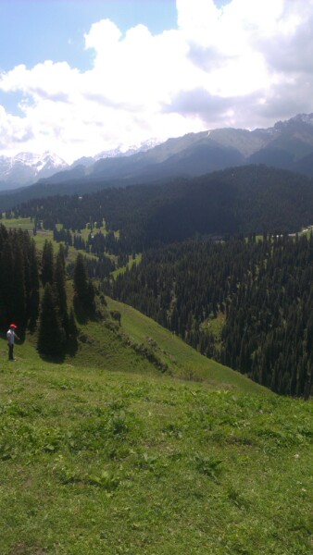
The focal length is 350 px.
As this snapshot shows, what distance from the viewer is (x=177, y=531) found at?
1187 cm

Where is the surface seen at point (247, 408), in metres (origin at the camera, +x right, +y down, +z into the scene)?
(5.75, 8.26, 22.12)

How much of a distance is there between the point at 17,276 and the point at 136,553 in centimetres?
5661

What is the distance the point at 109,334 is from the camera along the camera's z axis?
67.1 m

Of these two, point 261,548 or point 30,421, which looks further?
point 30,421

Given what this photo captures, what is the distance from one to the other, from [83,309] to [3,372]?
4323 centimetres

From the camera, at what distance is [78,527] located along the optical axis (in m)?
11.8

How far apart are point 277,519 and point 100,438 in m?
8.40

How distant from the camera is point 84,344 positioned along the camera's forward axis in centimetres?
6125

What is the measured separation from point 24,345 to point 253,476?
152 ft

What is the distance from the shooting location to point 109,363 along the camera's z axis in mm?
60188

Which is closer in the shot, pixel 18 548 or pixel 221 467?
pixel 18 548

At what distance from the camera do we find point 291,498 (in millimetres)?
13750

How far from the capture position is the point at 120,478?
47.2 ft

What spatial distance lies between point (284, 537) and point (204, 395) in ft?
42.5

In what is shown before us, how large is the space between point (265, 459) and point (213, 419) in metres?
3.76

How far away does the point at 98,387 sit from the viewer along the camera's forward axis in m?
25.3

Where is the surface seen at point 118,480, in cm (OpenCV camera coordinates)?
(-152, 825, 1425)

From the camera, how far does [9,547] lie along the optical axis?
1080cm

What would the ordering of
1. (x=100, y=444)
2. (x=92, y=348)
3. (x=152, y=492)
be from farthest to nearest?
(x=92, y=348)
(x=100, y=444)
(x=152, y=492)

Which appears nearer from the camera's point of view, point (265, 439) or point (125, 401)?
point (265, 439)

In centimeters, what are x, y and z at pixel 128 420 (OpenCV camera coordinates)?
(-151, 765, 1877)

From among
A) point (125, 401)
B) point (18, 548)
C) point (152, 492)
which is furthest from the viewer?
point (125, 401)
